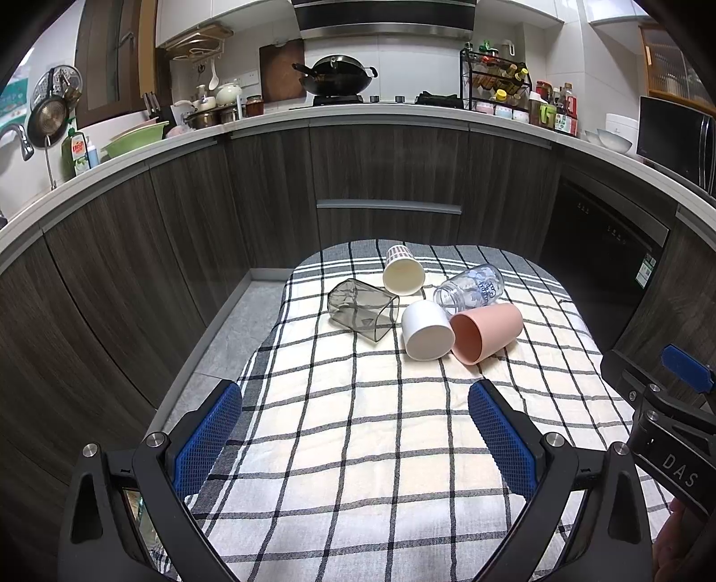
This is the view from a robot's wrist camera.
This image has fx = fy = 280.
Input: Is the white cup at <425, 331> at less than 48 centimetres from the camera?
Output: yes
Input: Distance of the checked cloth at <358, 448> from the lens, in centimetres? Digits only.
Output: 27.9
Input: Say whether point <262, 157> sits closer to the lens than point <384, 361> does.
Output: no
Input: is point <199, 290> behind point <219, 510> depth-wise
Output: yes
